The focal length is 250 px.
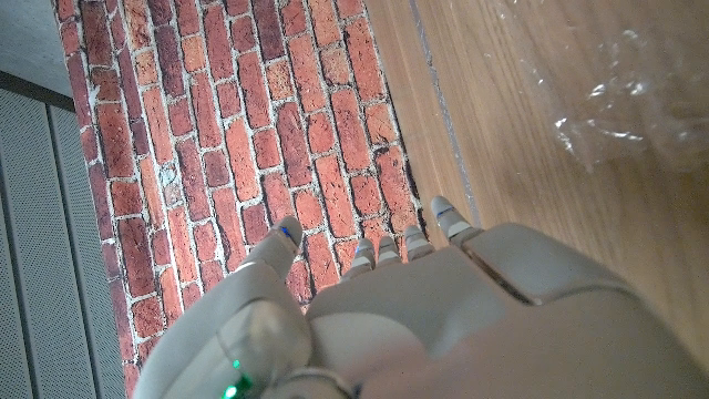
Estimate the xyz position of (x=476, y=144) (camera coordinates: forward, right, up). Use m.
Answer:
(0.234, 0.121, 0.053)

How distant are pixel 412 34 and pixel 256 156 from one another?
0.42m

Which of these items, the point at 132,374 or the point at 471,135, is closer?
the point at 471,135

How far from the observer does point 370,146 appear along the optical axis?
1.858 feet

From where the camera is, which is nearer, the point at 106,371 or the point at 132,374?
the point at 132,374

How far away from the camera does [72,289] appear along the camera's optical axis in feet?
3.44

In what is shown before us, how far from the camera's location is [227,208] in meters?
0.60

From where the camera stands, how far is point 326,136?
57.9 centimetres

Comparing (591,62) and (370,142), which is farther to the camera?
(370,142)

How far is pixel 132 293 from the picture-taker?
62.1 cm

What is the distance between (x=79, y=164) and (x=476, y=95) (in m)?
1.66

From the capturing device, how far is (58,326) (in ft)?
3.32

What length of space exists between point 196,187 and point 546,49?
69.1cm

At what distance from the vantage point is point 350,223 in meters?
0.57

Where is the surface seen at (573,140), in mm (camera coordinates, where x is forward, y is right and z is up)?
(128, 116, 31)

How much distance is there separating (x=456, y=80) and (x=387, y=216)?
0.35 meters

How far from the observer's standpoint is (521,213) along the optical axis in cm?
19.3

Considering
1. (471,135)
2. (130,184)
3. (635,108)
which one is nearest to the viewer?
(635,108)

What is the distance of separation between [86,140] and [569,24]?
95.4 cm

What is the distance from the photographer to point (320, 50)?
589 mm

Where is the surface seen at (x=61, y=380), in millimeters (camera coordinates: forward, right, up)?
(988, -1148, -641)

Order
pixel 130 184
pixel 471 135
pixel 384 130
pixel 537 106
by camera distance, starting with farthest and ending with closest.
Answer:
1. pixel 130 184
2. pixel 384 130
3. pixel 471 135
4. pixel 537 106

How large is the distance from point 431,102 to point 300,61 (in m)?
0.40
